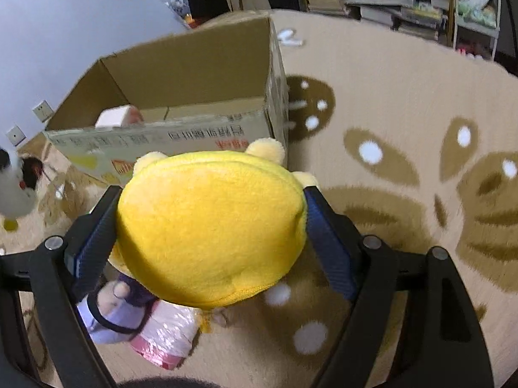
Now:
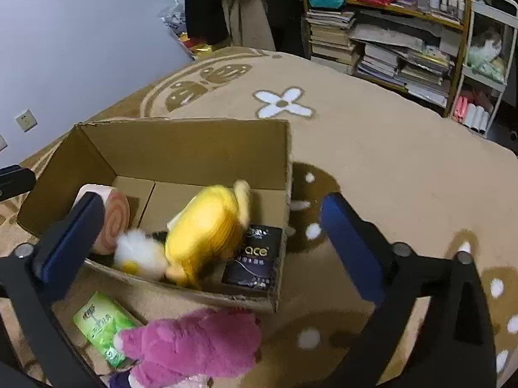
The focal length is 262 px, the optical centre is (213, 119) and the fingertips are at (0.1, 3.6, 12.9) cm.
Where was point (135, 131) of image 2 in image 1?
[146, 53]
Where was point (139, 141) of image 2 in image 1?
[150, 63]
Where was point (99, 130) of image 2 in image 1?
[117, 61]
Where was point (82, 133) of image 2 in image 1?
[102, 66]
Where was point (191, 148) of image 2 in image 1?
[195, 59]
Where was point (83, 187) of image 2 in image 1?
[102, 112]
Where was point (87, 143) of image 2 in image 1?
[106, 76]
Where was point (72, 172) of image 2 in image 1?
[92, 102]
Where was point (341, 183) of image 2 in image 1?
[334, 87]
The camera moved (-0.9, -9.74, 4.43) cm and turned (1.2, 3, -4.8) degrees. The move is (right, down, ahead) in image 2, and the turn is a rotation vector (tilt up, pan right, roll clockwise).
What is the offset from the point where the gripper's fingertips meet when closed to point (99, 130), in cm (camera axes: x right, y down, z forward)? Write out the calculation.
Match in image 1: (117, 61)
Lens distortion: too large to triangulate
Estimated depth ≈ 28.3 cm
Right of the camera ≈ -13.2 cm
Down from the camera ≈ 1.3 cm
From the fingertips = (right, down, depth) − fingertips = (-13.2, 1.3, 28.3) − (0.1, 3.6, 12.9) = (-13.3, -2.3, 15.4) cm
Is that point where the fingertips would close? no
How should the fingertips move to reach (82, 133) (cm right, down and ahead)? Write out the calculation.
Match in image 1: (102, 66)
Lens distortion: too large to triangulate
Estimated depth ≈ 29.1 cm
Right of the camera ≈ -15.9 cm
Down from the camera ≈ 1.7 cm
From the fingertips = (right, down, depth) − fingertips = (-15.9, 1.7, 29.1) − (0.1, 3.6, 12.9) = (-16.0, -1.9, 16.2) cm
Is that point where the fingertips would close? no
